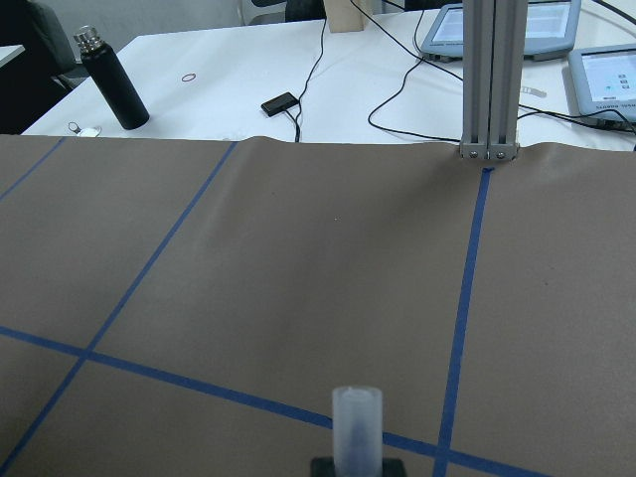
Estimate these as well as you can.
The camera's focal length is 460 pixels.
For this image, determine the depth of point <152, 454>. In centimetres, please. About 42.9 cm.
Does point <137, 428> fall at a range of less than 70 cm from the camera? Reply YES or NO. YES
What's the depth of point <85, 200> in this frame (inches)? Point <85, 200> sits about 29.5 in away.
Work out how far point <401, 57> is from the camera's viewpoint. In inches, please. Maybe 41.1 in.
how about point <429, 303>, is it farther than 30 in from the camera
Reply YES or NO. NO
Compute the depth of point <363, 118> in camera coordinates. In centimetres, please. Close to 91.7 cm.
